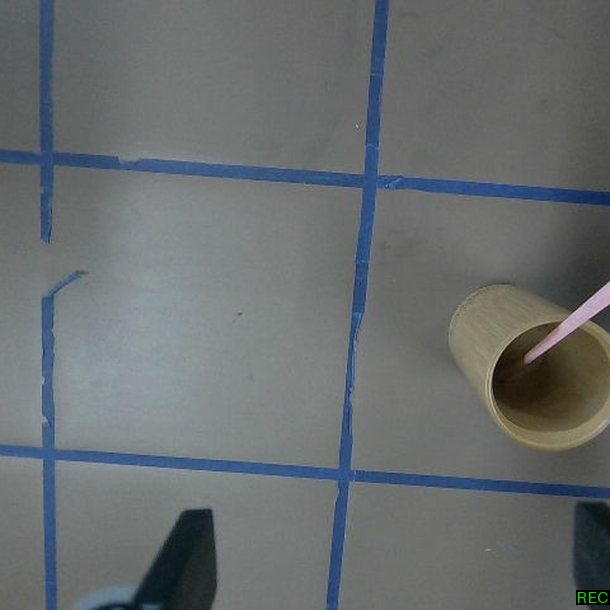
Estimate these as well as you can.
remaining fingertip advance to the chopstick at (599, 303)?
13.9 centimetres.
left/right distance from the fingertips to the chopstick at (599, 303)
11.3 centimetres right.
